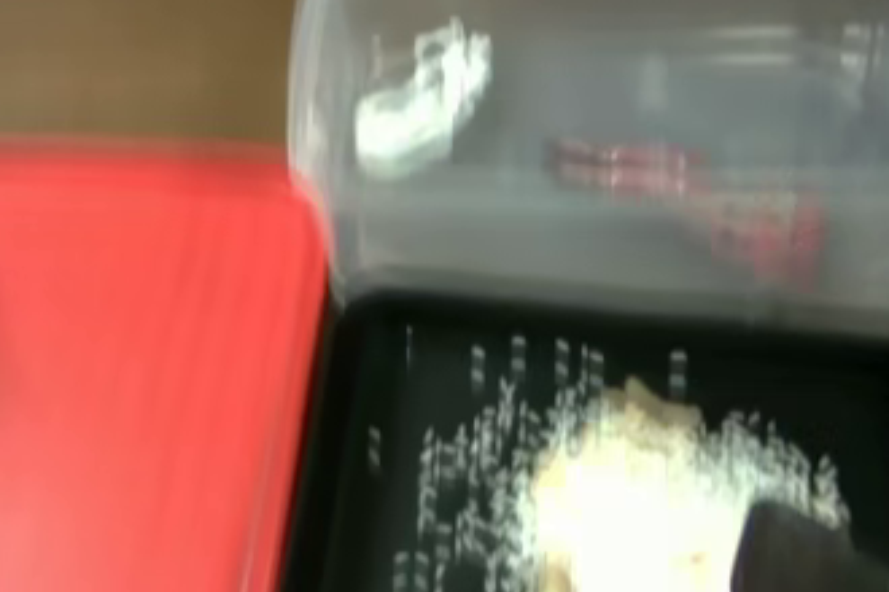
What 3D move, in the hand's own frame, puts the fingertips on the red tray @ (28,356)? left 14.7 centimeters, down 17.7 centimeters and forward 29.9 centimeters
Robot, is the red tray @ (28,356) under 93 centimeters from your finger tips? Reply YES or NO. YES
